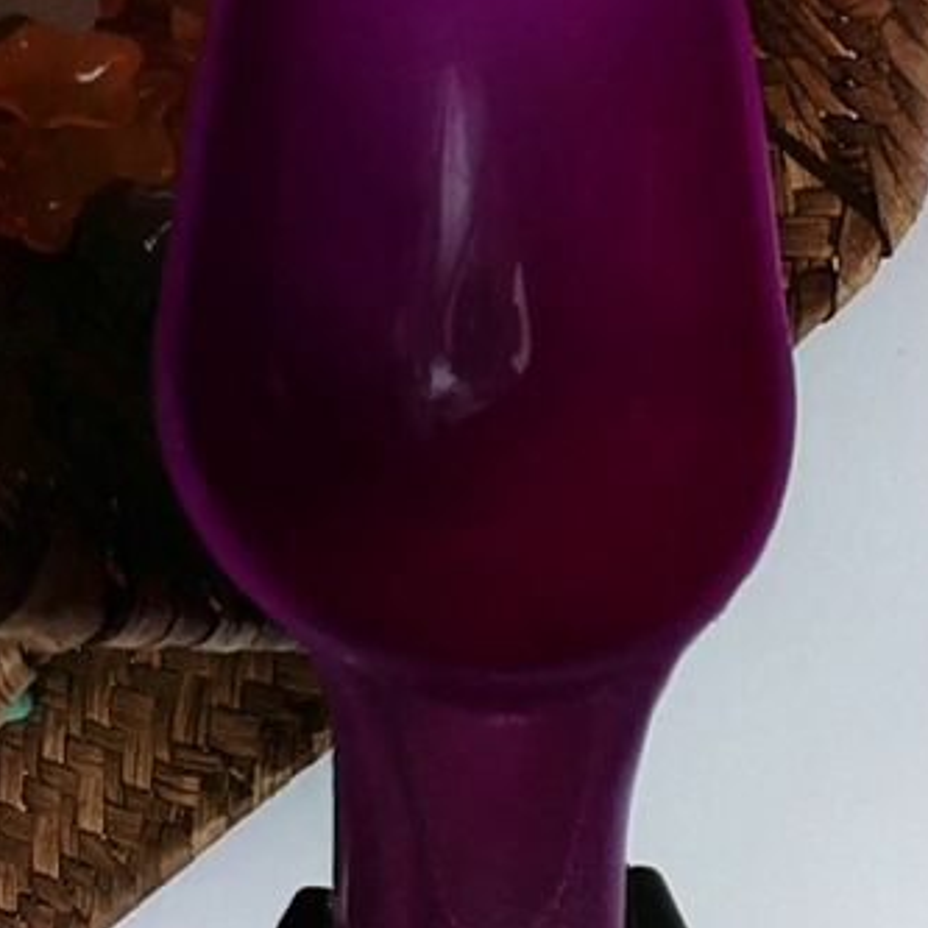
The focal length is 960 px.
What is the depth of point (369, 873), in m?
0.068
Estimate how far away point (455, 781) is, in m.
0.066
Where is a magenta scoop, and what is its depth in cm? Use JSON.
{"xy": [475, 274], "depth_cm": 9.6}
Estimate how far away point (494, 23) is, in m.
0.097
